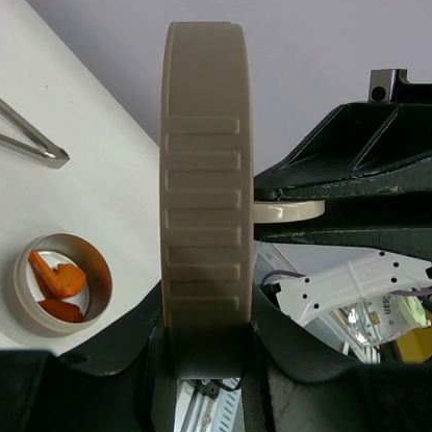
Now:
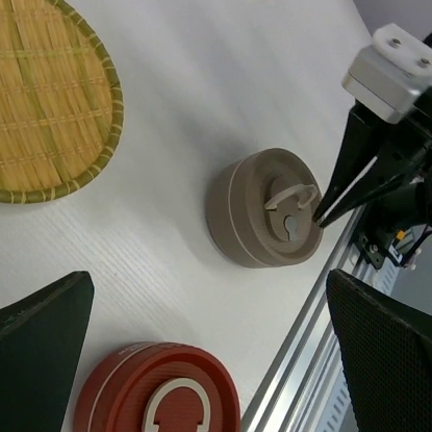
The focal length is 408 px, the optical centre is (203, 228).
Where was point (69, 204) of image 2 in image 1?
out of view
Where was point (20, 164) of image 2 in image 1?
out of view
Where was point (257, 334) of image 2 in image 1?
out of view
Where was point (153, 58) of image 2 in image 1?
out of view
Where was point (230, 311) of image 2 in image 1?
out of view
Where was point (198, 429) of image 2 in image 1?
out of view
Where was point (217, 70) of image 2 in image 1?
out of view
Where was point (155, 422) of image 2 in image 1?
out of view
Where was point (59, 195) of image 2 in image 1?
out of view
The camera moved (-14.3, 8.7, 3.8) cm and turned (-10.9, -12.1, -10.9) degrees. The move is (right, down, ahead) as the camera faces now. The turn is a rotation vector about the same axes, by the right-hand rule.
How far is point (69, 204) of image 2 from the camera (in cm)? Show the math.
Same point in image 1: out of view, so can't triangulate
Estimated depth: about 32.4 cm
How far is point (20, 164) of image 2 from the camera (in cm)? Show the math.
Same point in image 1: out of view, so can't triangulate
Estimated depth: about 29.3 cm
